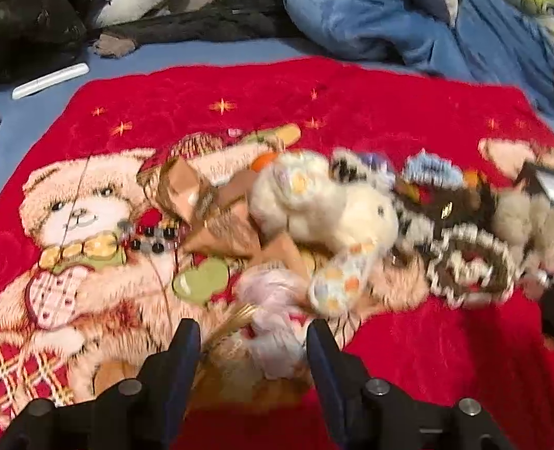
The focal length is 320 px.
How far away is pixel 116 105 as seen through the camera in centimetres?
35.8

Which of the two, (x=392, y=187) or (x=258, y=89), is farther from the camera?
(x=258, y=89)

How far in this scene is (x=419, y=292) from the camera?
0.213 meters

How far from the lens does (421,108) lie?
427 millimetres

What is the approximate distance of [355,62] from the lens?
57.9cm

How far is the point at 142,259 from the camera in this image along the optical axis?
0.211 m

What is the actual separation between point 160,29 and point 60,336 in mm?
699

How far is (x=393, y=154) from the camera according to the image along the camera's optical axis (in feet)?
1.085

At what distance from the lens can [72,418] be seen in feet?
0.191

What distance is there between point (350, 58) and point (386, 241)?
1.702ft

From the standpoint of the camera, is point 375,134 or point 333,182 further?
point 375,134

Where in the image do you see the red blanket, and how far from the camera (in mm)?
(434, 365), 173 mm

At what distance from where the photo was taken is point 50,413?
54 mm

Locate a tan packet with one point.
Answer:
[232,360]

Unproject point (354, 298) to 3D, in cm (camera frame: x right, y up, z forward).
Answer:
(4.3, -4.1, 17.1)

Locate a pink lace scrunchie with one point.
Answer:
[276, 328]

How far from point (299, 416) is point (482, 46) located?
82.0 cm

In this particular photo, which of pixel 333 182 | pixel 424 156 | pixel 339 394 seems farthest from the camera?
pixel 424 156

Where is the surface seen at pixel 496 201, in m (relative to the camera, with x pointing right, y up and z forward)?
(0.206, 0.025, 0.244)

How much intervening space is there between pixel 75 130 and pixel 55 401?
1.023ft
